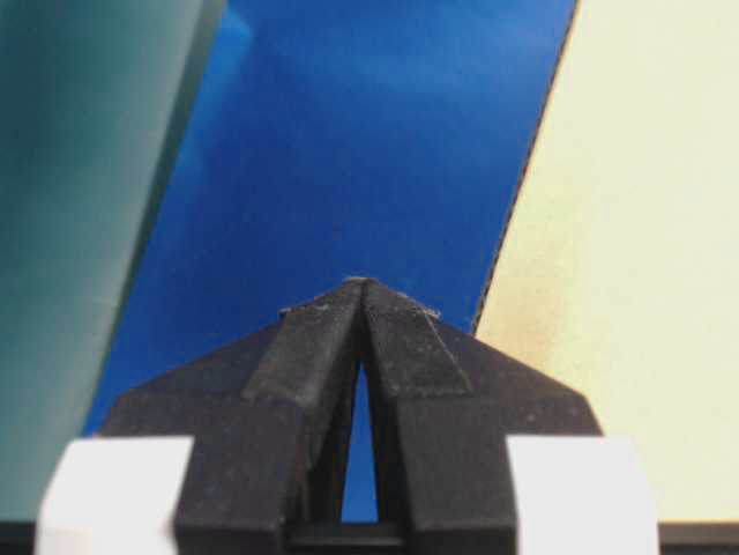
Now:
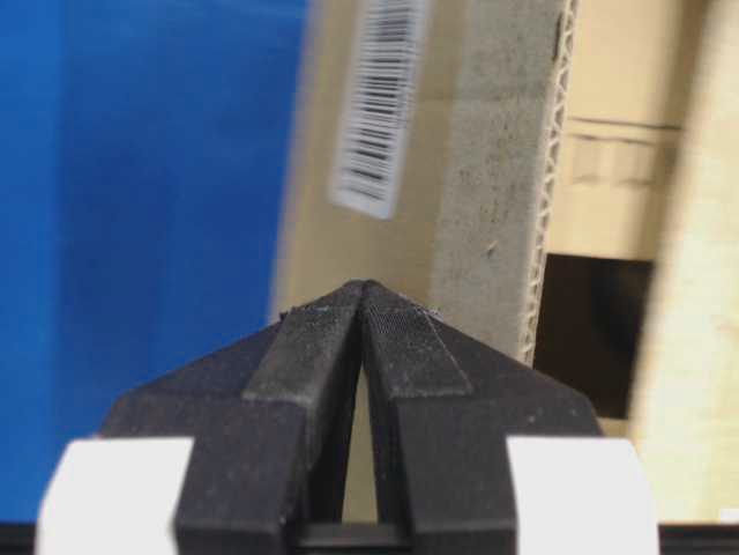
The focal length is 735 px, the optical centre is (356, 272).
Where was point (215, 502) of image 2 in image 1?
on the gripper
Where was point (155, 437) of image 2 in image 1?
on the gripper
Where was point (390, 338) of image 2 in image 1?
on the gripper
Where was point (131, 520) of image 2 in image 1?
on the gripper
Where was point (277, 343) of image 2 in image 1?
on the gripper
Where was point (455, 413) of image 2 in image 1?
on the gripper
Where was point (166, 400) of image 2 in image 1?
on the gripper
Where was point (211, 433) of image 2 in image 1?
on the gripper
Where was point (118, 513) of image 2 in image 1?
on the gripper
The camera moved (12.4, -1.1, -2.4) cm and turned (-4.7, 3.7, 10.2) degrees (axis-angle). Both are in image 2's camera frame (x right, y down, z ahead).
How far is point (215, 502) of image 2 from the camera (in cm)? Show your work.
In image 1: it moves with the camera, so can't triangulate
Estimated depth: about 6.3 cm
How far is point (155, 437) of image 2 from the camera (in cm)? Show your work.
In image 1: it moves with the camera, so can't triangulate
Estimated depth: about 7.1 cm
